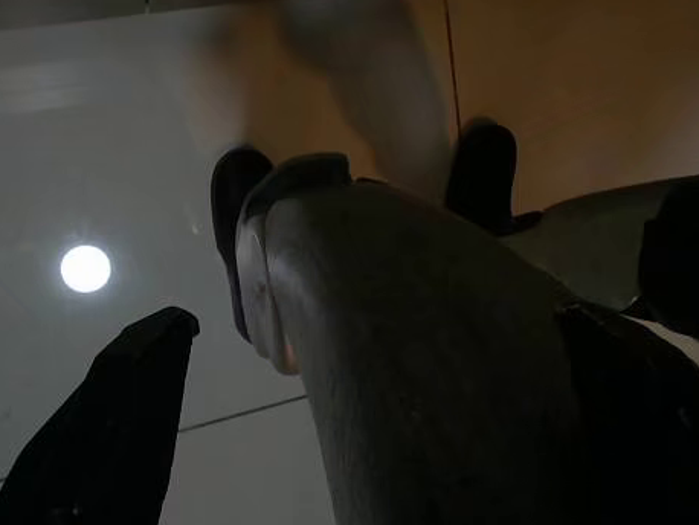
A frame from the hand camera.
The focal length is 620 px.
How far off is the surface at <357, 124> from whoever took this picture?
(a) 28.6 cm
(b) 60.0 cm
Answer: b
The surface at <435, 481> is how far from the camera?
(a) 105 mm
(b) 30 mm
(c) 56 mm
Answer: a
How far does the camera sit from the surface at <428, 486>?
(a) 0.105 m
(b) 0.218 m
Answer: a
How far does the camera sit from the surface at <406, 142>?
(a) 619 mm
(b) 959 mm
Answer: a
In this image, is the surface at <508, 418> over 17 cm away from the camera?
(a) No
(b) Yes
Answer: a
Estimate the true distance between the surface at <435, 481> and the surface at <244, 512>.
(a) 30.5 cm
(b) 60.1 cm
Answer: b
